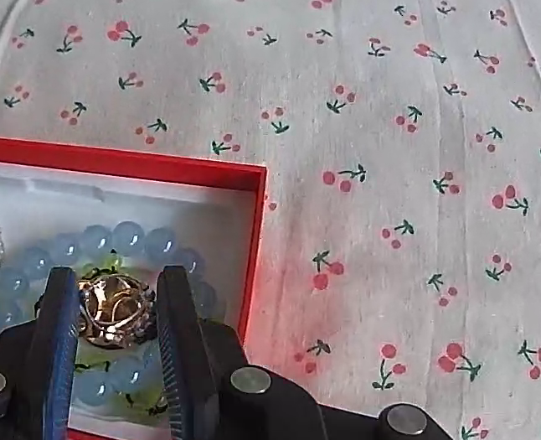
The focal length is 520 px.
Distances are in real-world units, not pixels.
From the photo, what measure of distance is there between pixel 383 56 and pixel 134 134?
0.417 ft

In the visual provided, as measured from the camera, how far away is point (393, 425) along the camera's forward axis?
0.076 m

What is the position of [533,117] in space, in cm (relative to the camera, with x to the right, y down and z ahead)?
(13.6, -4.4, 23.3)

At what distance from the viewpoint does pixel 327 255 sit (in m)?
0.208

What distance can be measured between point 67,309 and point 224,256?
0.237ft

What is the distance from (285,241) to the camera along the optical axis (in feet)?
0.694

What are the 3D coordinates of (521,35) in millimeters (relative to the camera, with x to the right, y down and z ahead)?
(152, -96, 261)

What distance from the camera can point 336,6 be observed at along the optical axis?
262 mm

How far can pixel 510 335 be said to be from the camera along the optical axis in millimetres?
192

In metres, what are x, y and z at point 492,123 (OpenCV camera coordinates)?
(0.109, -0.041, 0.229)

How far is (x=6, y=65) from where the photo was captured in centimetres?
23.6

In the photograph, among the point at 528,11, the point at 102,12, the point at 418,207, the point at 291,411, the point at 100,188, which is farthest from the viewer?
the point at 528,11

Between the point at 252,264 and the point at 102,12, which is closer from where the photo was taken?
the point at 252,264

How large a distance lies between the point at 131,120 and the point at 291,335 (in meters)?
0.120

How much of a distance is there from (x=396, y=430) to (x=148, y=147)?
17.9cm

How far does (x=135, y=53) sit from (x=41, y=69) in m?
0.051

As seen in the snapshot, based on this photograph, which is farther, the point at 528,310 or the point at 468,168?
the point at 468,168

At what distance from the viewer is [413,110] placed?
0.756ft

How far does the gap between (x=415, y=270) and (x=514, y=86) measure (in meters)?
0.116

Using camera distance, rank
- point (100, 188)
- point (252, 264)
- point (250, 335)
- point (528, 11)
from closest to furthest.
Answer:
point (252, 264), point (100, 188), point (250, 335), point (528, 11)

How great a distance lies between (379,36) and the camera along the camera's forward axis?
25.2cm

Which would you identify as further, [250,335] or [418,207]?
[418,207]

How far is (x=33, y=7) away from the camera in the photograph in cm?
25.1
